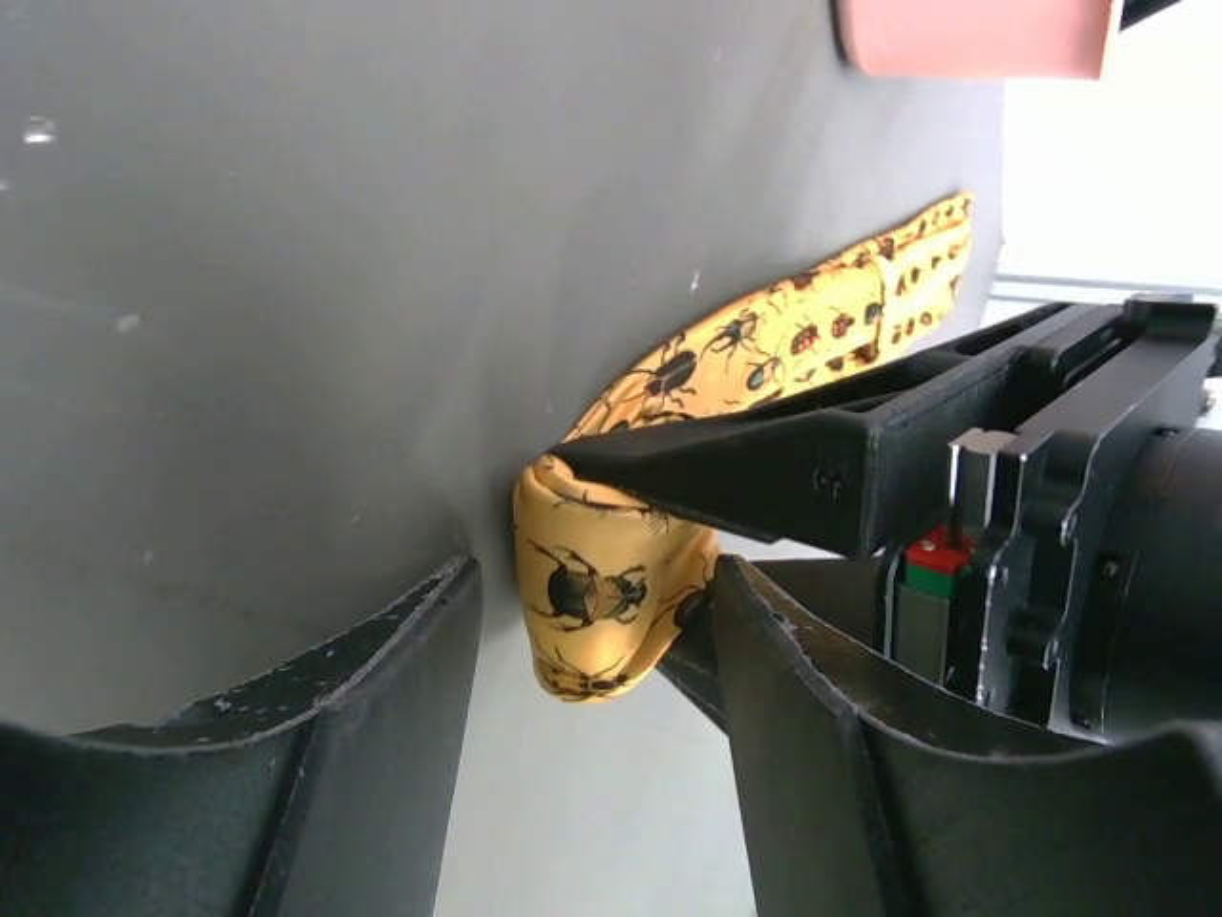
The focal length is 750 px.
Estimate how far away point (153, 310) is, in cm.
9.1
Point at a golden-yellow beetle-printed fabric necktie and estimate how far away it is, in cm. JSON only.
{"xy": [613, 572], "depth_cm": 14.1}
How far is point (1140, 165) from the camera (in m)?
0.580
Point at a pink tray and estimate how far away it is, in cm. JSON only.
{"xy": [969, 39], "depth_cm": 23.6}
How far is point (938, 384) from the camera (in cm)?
12.4
